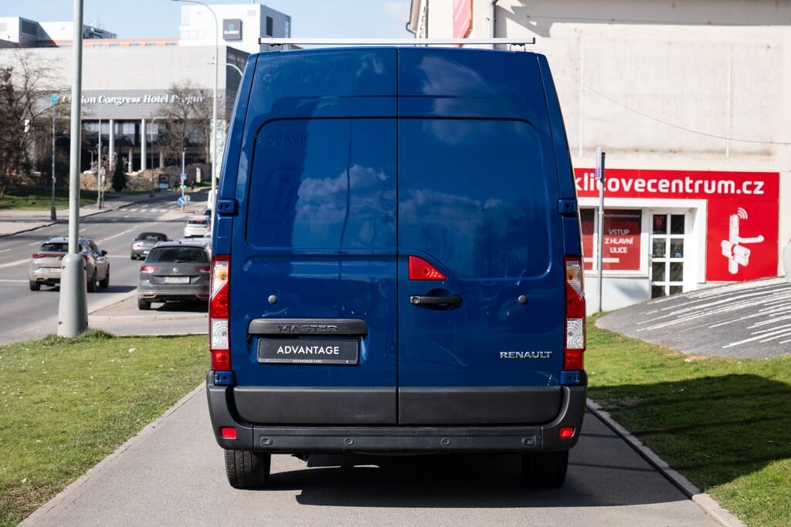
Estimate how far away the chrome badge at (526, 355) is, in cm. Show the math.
Edges: (499, 354), (552, 354)
True size ~ 28.3 cm
Apparent size = 552 - 499 = 53 px
Focal length ~ 1320 px
Distance from the camera = focal length * true size / apparent size = 1320 * 28.3 / 53 = 704.8 cm
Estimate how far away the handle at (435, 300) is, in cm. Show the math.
Edges: (409, 300), (461, 300)
True size ~ 27.5 cm
Apparent size = 461 - 409 = 52 px
Distance from the camera = focal length * true size / apparent size = 1320 * 27.5 / 52 = 698.1 cm
